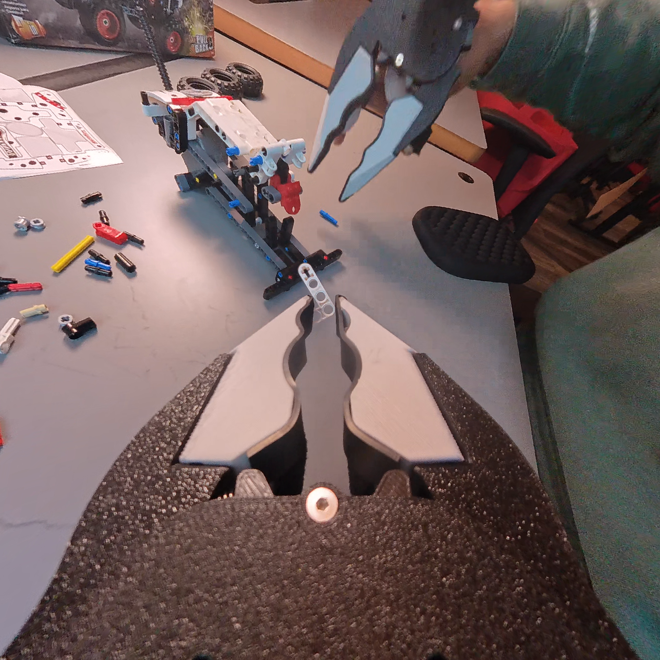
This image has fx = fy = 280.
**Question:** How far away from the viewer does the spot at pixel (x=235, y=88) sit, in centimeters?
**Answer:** 39.1 centimeters, roughly.

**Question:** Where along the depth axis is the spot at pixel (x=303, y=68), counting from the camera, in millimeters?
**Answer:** About 547 millimeters from the camera.

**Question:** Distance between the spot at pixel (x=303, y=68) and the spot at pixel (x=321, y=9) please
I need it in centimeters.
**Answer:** About 49.0 centimeters apart.

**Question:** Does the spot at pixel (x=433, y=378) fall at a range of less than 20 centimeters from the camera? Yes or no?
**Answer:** yes

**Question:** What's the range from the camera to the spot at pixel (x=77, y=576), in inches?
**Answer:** Somewhere near 1.8 inches.

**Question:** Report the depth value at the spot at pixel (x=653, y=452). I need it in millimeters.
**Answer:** It's 173 millimeters away.

